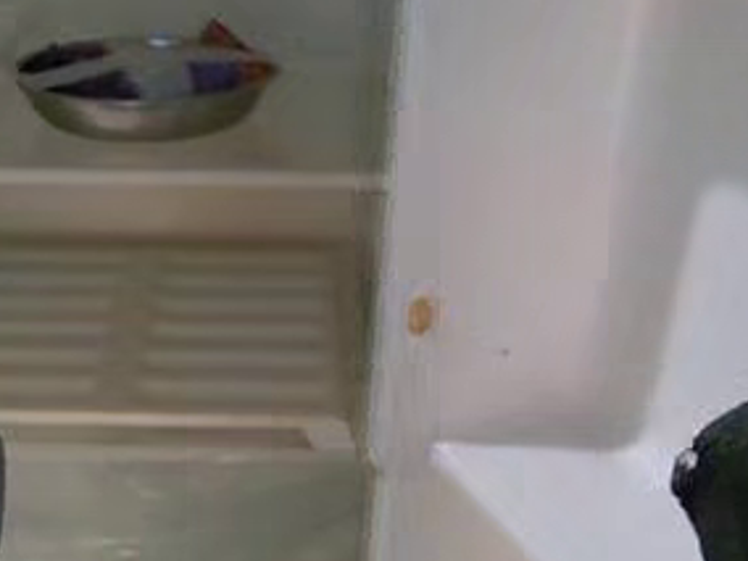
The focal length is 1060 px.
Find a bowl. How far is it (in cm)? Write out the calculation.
Location: (143, 82)
Edges: (30, 103), (278, 70)
Apparent span = √((278 - 30)² + (103 - 70)²) = 250 px
Real span ≈ 14.5 cm
Depth = focal length · real span / apparent span = 1060 · 14.5 / 250 = 61.5 cm
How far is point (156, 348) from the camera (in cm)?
70.5
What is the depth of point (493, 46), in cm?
31.7
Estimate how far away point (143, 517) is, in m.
0.683
